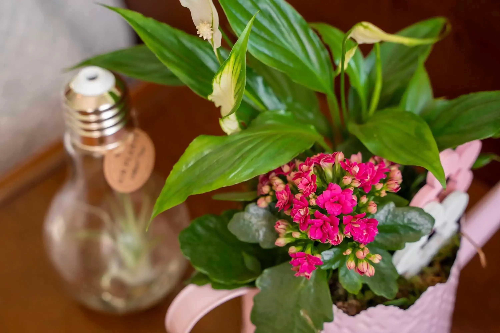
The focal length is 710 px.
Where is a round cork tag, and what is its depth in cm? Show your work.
Pixel: (130, 163)
Edges: (114, 189), (147, 134)
Size in pixels = √((147 - 114)² + (189 - 134)²) = 64 px
Real size ≈ 4.3 cm
Depth = focal length × real size / size in pixels = 710 × 4.3 / 64 = 47.7 cm
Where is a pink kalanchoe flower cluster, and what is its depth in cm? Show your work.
Pixel: (328, 205)
Edges: (276, 222), (399, 184)
Size in pixels = √((399 - 276)² + (222 - 184)²) = 129 px
Real size ≈ 6.3 cm
Depth = focal length × real size / size in pixels = 710 × 6.3 / 129 = 34.7 cm
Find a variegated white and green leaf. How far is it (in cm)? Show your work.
Pixel: (232, 82)
Edges: (224, 131), (256, 14)
Size in pixels = √((256 - 224)² + (131 - 14)²) = 121 px
Real size ≈ 5.7 cm
Depth = focal length × real size / size in pixels = 710 × 5.7 / 121 = 33.4 cm
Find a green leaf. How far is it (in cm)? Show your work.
Pixel: (235, 157)
Edges: (157, 200), (310, 125)
Size in pixels = √((310 - 157)² + (200 - 125)²) = 170 px
Real size ≈ 8.6 cm
Depth = focal length × real size / size in pixels = 710 × 8.6 / 170 = 35.9 cm
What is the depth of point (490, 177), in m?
0.628
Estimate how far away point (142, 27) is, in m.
0.390
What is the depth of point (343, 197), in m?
0.329
